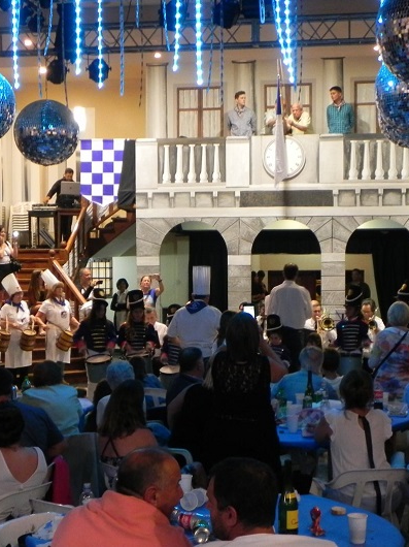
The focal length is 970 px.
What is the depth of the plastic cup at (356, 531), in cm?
354.7
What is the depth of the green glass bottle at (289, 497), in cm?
360.2
